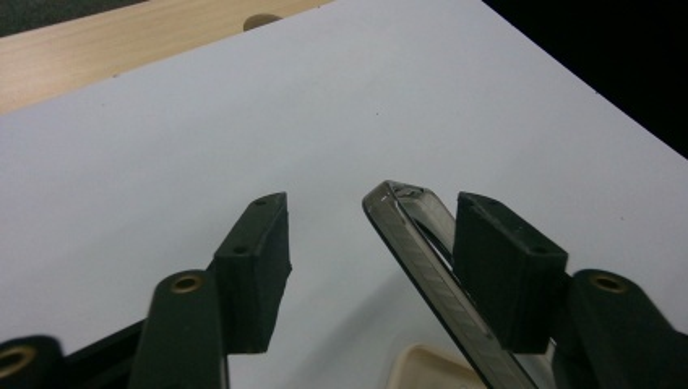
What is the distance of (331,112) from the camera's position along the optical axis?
0.953 ft

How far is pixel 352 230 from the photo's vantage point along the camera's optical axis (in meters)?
0.247

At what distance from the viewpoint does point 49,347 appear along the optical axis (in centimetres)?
5.6

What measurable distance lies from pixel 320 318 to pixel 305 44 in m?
0.238

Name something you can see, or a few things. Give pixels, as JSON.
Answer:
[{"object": "dark case", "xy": [422, 243]}]

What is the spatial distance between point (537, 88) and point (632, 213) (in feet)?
0.481

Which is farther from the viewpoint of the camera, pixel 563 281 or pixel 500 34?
pixel 500 34

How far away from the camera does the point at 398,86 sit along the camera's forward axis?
320mm

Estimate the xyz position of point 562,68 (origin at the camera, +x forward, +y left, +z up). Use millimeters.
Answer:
(383, -242, 138)

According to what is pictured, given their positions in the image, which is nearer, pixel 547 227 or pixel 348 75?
pixel 547 227

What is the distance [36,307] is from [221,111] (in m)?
0.165

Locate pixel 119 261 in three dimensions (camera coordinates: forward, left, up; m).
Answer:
(0.204, 0.130, -0.040)

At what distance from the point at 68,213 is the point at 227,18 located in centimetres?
23.2

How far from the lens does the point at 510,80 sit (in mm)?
356

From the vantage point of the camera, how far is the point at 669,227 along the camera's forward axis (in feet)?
1.002

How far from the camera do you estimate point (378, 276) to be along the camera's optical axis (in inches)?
9.27

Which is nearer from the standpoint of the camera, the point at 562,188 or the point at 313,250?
the point at 313,250

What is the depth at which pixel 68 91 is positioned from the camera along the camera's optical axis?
24.7cm
